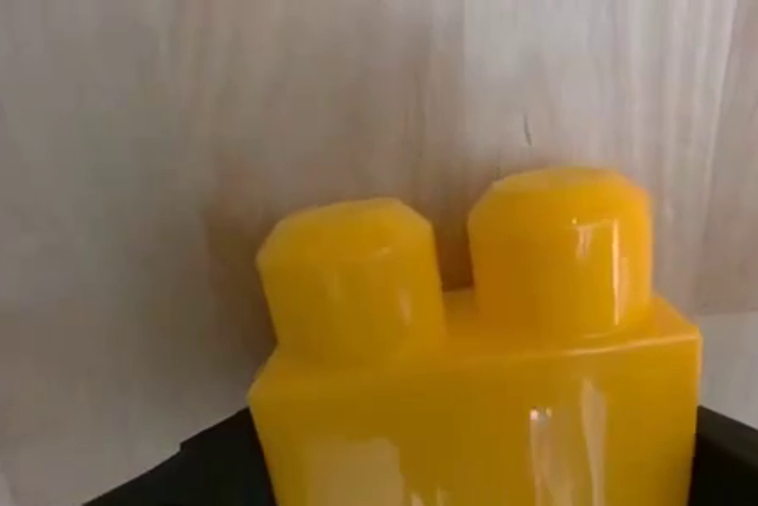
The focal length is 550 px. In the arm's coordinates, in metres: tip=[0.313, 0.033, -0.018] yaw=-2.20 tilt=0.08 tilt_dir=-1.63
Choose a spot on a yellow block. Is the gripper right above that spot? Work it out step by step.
Yellow block: at (476, 390)
Going straight down, the gripper lands at: (480, 400)
Error right in the image ~ -0.006 m
Error up in the image ~ 0.018 m
Image right, in the arm's axes = (cos(yaw), sin(yaw)) = (cos(-2.20), sin(-2.20)) = (-0.589, -0.808)
Image up, in the arm's axes = (-sin(yaw), cos(yaw)) = (0.808, -0.589)
Move = error right * image right + error up * image up = -0.006 * (-0.589, -0.808) + 0.018 * (0.808, -0.589) = (0.018, -0.006) m
Goal = tip + move = (0.313, 0.033) + (0.018, -0.006) = (0.331, 0.027) m
Distance to move = sqrt(0.018**2 + (-0.006)**2) = 0.019 m
Lined up (within 0.02 m)? 0.019 < 0.02, so yes
